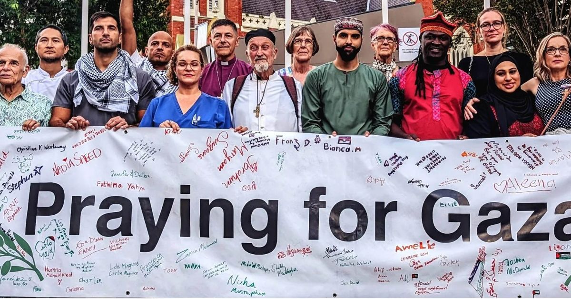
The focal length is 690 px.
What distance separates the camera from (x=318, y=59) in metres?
11.8

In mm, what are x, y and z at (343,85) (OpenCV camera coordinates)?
(433, -476, 5094)

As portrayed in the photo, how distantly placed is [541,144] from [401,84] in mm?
1089

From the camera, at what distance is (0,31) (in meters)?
16.1

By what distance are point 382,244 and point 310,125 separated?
100 cm

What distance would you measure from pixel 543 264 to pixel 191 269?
242cm

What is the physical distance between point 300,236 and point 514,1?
1583 cm

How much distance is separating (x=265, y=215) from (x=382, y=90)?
1.28 meters

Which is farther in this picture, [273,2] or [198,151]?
[273,2]

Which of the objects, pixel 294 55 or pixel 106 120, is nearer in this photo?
pixel 106 120

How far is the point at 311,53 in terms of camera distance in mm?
6102

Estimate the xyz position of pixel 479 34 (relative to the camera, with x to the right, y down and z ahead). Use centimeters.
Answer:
(165, -98, 582)

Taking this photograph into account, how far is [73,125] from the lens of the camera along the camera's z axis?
4.81 meters

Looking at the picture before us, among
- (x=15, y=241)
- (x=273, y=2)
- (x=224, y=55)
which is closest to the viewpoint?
(x=15, y=241)

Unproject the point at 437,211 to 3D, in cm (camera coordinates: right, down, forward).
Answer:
(106, 43, 479)

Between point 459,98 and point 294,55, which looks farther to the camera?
point 294,55

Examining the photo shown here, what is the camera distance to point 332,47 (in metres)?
11.5

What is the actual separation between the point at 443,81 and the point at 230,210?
1.83m

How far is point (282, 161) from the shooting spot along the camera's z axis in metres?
4.86

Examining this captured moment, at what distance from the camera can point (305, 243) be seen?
4742 millimetres

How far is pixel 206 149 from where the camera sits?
4.86 metres

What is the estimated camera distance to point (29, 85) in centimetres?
596

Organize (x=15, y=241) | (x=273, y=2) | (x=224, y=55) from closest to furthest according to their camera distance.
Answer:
(x=15, y=241) → (x=224, y=55) → (x=273, y=2)
